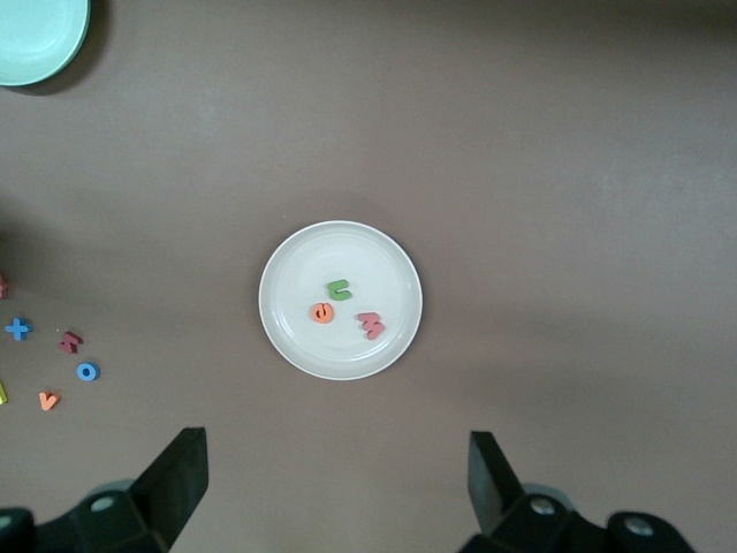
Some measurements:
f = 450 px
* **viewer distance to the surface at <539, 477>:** 59.2 cm
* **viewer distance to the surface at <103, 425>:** 60.9 cm
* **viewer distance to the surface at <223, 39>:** 52.1 cm
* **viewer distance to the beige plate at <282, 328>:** 56.3 cm
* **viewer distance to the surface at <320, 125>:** 53.2 cm
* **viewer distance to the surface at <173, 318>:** 58.0 cm
